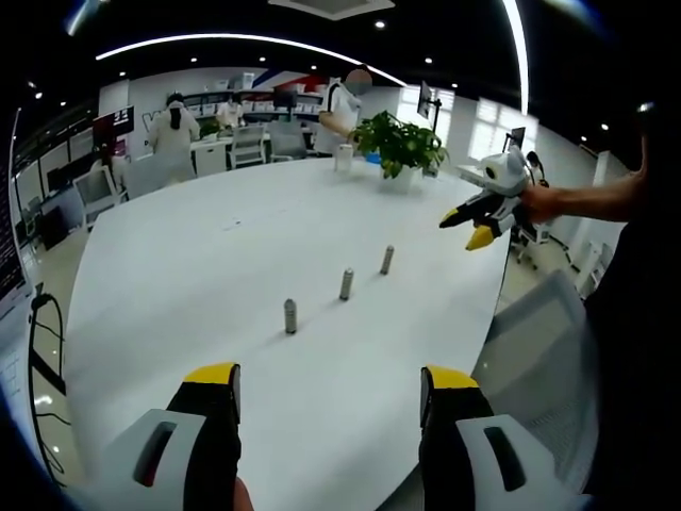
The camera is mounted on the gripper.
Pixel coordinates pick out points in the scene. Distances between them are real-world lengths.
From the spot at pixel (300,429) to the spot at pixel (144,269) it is 16.8 in.
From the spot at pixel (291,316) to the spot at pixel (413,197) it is 30.8 in.
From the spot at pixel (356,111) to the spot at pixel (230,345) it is 69.3 in.
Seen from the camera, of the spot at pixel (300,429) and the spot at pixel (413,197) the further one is the spot at pixel (413,197).
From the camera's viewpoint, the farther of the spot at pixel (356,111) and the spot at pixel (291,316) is the spot at pixel (356,111).
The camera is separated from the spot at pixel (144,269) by 13.5 in.
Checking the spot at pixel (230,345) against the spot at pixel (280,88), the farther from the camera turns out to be the spot at pixel (280,88).
